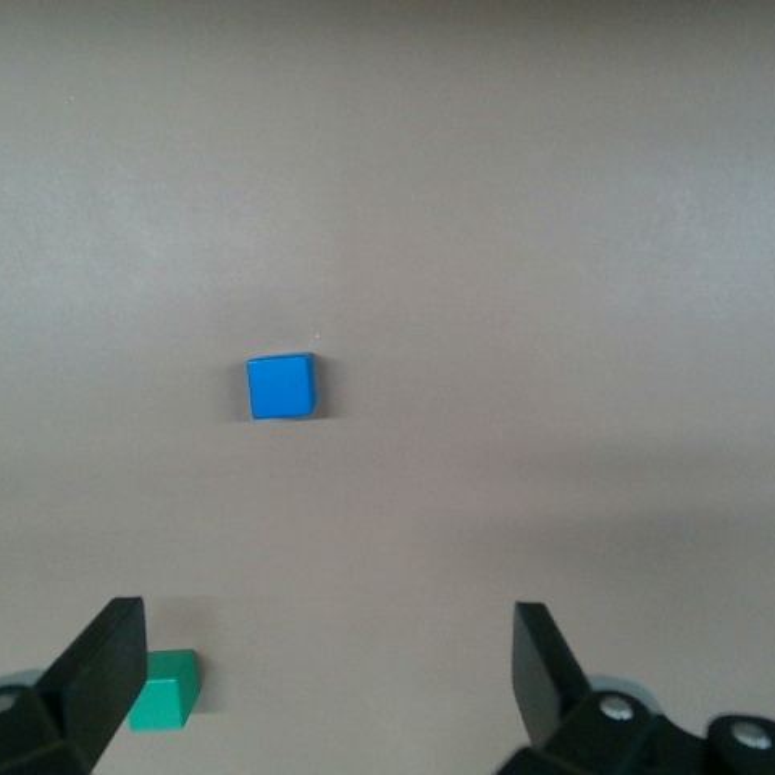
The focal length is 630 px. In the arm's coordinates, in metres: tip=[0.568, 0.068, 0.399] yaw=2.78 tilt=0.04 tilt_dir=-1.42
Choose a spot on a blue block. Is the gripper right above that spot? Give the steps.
Blue block: at (281, 380)
Where the gripper would land: (369, 418)
Gap right in the picture: about -0.069 m
Gap up in the picture: about 0.039 m
Picture right, in the arm's axes = (cos(yaw), sin(yaw)) = (cos(2.78), sin(2.78)) = (-0.935, 0.354)
Picture up, in the arm's axes = (-sin(yaw), cos(yaw)) = (-0.354, -0.935)
Move = gap right * picture right + gap up * picture up = -0.069 * (-0.935, 0.354) + 0.039 * (-0.354, -0.935) = (0.051, -0.061) m
Goal = tip + move = (0.568, 0.068) + (0.051, -0.061) = (0.619, 0.007) m
Length of the move = sqrt(0.051^2 + (-0.061)^2) = 0.080 m
Lined up (within 0.02 m)? 0.080 >= 0.02, so no
